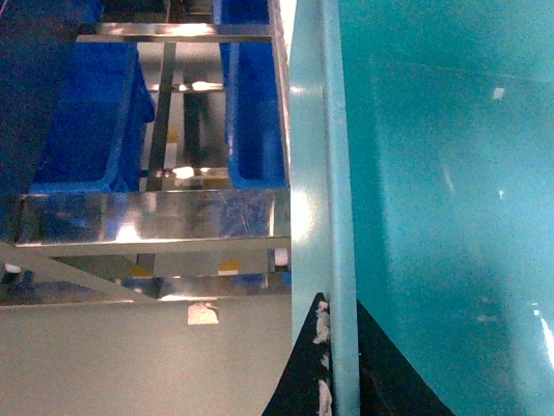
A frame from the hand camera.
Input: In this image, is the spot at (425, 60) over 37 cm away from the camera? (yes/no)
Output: No.
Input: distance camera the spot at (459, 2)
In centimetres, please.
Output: 18.7 cm.
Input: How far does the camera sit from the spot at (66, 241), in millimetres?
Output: 279 mm.
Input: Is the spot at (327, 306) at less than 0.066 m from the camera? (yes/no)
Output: No.
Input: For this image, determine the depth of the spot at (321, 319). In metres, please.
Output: 0.081 m.
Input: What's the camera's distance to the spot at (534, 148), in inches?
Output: 8.1 in.
